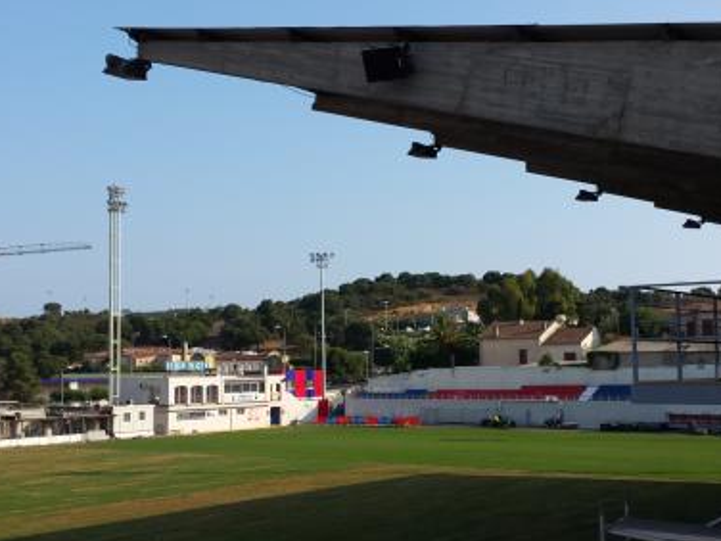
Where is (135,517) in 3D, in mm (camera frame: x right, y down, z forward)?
(-8573, 9378, 39532)

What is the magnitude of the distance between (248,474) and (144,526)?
19.7 metres

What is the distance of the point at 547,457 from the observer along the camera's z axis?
62417 mm

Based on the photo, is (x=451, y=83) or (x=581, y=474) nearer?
(x=451, y=83)

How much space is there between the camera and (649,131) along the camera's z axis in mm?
12957

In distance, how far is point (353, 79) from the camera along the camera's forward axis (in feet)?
48.8

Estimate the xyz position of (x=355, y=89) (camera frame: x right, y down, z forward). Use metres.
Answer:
(-0.07, -2.58, 14.89)

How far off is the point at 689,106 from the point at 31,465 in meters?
61.0

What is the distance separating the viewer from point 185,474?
57391mm

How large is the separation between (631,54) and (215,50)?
21.2 ft

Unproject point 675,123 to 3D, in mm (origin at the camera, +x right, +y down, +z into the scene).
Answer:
(3873, -1800, 12768)

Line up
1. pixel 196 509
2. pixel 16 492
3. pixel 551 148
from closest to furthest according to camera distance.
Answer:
1. pixel 551 148
2. pixel 196 509
3. pixel 16 492

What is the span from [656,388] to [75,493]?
3939 cm

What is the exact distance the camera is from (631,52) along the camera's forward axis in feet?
42.7

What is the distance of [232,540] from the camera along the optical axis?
3294 cm

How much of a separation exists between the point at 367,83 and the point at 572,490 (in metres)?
33.0

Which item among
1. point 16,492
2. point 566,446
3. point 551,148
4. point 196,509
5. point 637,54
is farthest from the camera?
point 566,446

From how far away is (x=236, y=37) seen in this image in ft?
51.8

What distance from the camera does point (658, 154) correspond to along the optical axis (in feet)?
45.3

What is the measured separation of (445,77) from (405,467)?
4582cm

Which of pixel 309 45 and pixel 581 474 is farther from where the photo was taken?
pixel 581 474

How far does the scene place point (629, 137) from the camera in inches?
515

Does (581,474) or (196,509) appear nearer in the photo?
(196,509)
